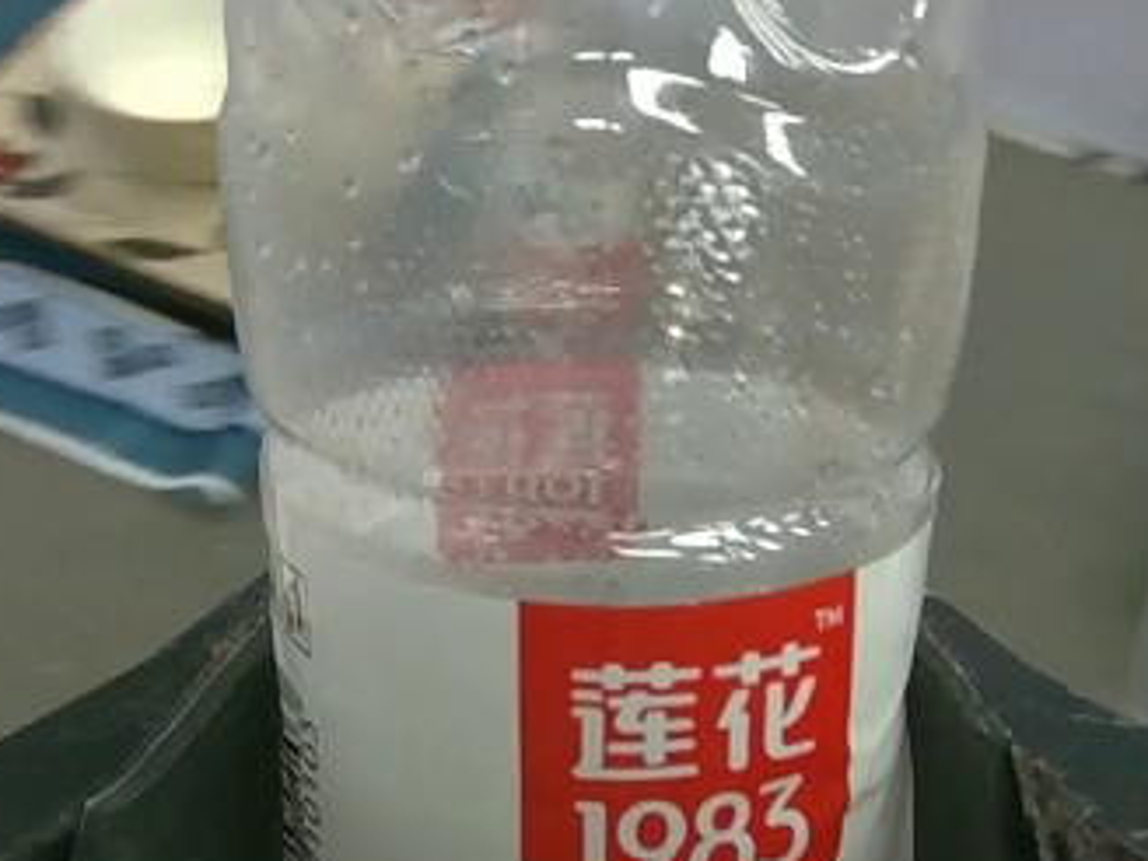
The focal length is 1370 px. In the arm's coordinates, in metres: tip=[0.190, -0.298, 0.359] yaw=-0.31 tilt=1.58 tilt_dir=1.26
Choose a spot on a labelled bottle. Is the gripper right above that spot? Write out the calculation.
Labelled bottle: at (603, 271)
Spot straight below the gripper: (590, 587)
Error right in the picture ~ -0.002 m
Error up in the picture ~ -0.024 m, after correcting for the viewing angle (in raw pixels, the point is above the landing spot)
Picture right, in the arm's axes = (cos(yaw), sin(yaw)) = (cos(-0.31), sin(-0.31)) = (0.952, -0.305)
Picture up, in the arm's axes = (-sin(yaw), cos(yaw)) = (0.305, 0.952)
Move = error right * picture right + error up * picture up = -0.002 * (0.952, -0.305) + (-0.024) * (0.305, 0.952) = (-0.009, -0.022) m
New position = tip + move = (0.190, -0.298) + (-0.009, -0.022) = (0.181, -0.320) m
Distance to move = sqrt((-0.009)**2 + (-0.022)**2) = 0.024 m
Lined up (within 0.02 m)? 0.024 >= 0.02, so no
